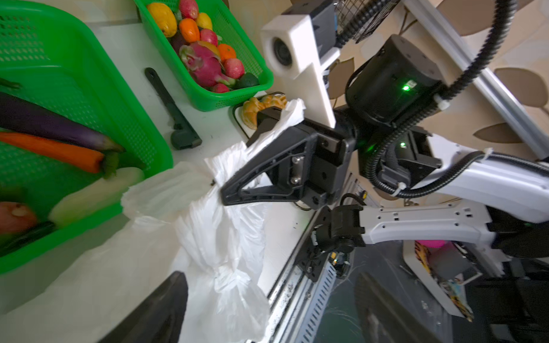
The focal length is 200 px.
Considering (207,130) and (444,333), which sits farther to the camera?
(444,333)

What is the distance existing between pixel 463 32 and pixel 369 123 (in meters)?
0.43

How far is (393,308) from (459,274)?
0.87 meters

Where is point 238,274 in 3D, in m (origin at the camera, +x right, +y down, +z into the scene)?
(-0.029, 0.077, 0.158)

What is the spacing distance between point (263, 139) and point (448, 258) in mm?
820

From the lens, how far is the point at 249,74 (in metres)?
0.57

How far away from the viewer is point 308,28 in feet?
0.40

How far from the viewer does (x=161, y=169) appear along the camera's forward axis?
329mm

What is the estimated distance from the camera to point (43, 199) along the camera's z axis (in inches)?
11.83

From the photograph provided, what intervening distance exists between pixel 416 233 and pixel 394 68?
0.32 meters

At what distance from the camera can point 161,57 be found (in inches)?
20.88

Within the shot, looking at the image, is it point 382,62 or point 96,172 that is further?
point 96,172

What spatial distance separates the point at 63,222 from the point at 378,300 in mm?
385

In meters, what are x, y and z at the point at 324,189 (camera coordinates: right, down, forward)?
(0.045, 0.015, 0.179)

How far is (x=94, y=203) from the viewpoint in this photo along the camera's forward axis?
294 millimetres

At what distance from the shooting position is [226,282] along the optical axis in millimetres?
152

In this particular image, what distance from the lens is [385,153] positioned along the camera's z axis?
8.87 inches

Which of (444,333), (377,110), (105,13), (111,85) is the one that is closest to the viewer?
(377,110)

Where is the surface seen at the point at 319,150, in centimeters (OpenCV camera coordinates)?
(3.8, -1.6, 16.9)

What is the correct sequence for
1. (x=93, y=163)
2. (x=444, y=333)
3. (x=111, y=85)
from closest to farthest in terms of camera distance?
(x=93, y=163) → (x=111, y=85) → (x=444, y=333)

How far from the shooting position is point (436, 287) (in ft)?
2.13

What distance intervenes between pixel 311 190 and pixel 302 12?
12.4cm

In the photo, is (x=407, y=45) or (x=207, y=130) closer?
(x=407, y=45)
